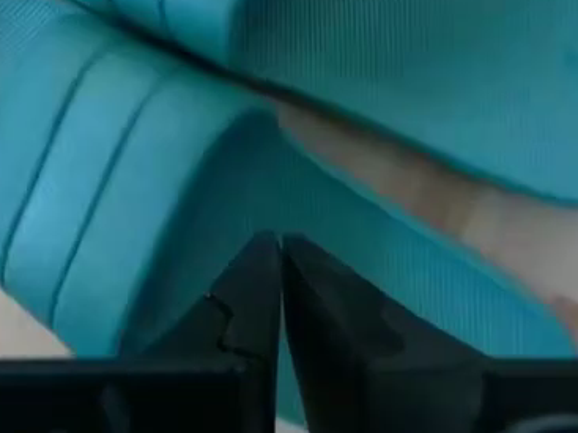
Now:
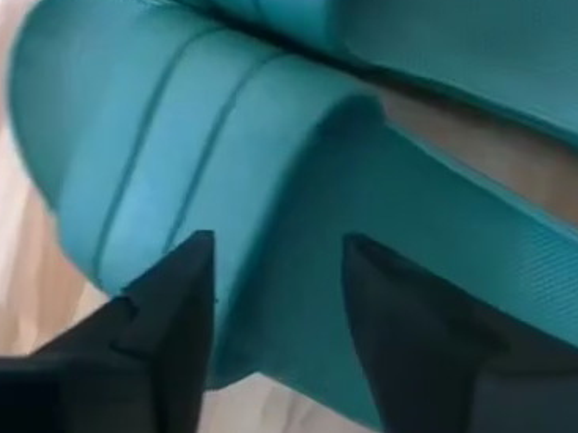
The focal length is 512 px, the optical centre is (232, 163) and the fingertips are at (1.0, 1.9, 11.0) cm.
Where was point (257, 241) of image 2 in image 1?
[162, 241]
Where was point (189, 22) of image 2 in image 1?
[99, 32]
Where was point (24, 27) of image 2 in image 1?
out of view
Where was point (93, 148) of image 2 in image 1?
[1, 151]
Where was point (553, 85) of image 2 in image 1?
[425, 109]
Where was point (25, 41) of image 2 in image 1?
out of view
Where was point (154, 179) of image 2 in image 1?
[63, 181]
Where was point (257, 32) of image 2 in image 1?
[163, 44]
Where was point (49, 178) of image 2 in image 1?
out of view
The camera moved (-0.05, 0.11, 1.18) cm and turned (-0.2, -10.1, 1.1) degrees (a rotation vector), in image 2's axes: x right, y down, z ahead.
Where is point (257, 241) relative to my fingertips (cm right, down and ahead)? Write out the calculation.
Same point in image 1: (162, 241)
Lens distortion: small
Corrected for the turn = (162, 241) rotated by (0.2, 10.1, -1.1) degrees = (254, 239)
Shift in x = 254 − 257 = -3 px, too small to triangulate
Depth ≈ 13.6 cm
Right of the camera = (x − centre x) × depth / focal length = (257 − 232) × 13.6 / 512 = 0.7 cm
Down from the camera = (y − centre y) × depth / focal length = (241 − 163) × 13.6 / 512 = 2.1 cm
Offset = (right, down, depth) − fingertips = (0.7, 2.1, 13.6) − (1.0, 1.9, 11.0) = (-0.3, 0.2, 2.6) cm
Between the fingers? no
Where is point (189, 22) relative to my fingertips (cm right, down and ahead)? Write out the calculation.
Same point in image 1: (99, 32)
Lens distortion: small
Corrected for the turn = (99, 32) rotated by (0.2, 10.1, -1.1) degrees = (190, 36)
Shift in y = 36 − 22 = 14 px
Pixels from centre = 36 − 163 = -127 px
Depth = (focal length × move down − pixels from centre × move ahead) / shift = (512 × 0.11 − (-127) × 1.18) / 14 = (56.32 − (-149.86)) / 14 = 206.18 / 14 = 14.7 cm
Right of the camera = (x − centre x) × depth / focal length = (189 − 232) × 14.7 / 512 = -1.2 cm
Down from the camera = (y − centre y) × depth / focal length = (22 − 163) × 14.7 / 512 = -4.0 cm
Offset = (right, down, depth) − fingertips = (-1.2, -4.0, 14.7) − (1.0, 1.9, 11.0) = (-2.2, -5.9, 3.7) cm
Between the fingers? no
